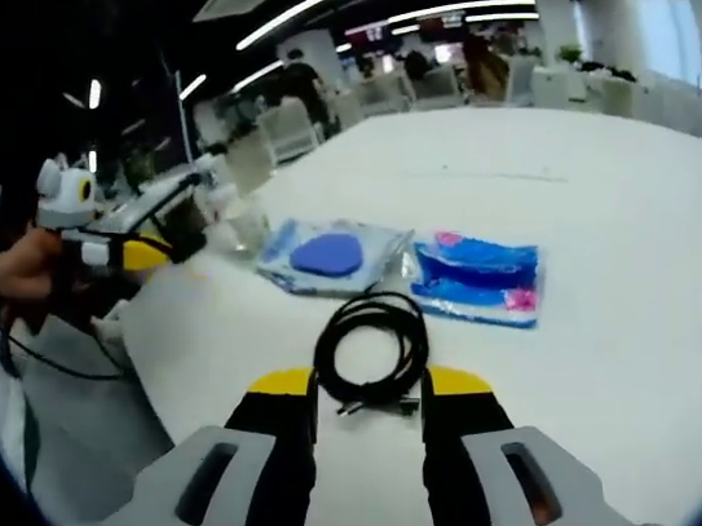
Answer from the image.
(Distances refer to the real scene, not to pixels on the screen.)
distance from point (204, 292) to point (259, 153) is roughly 368.9 centimetres
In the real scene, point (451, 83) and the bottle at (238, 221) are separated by 240.5 centimetres, point to point.
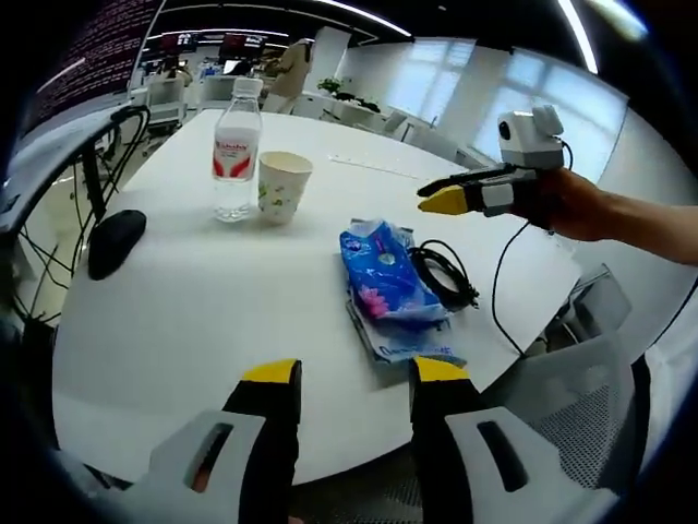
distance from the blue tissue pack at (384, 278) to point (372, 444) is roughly 15.4 centimetres
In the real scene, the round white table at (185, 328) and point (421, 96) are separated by 417.1 centimetres, point to point.
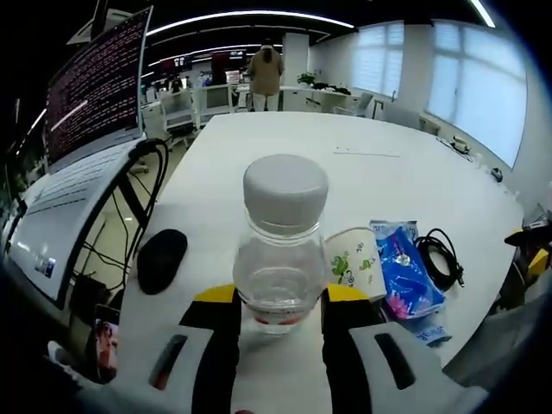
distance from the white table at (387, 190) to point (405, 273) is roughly 25.1 centimetres
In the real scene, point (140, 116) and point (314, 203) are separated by 27.6 centimetres, point to point.
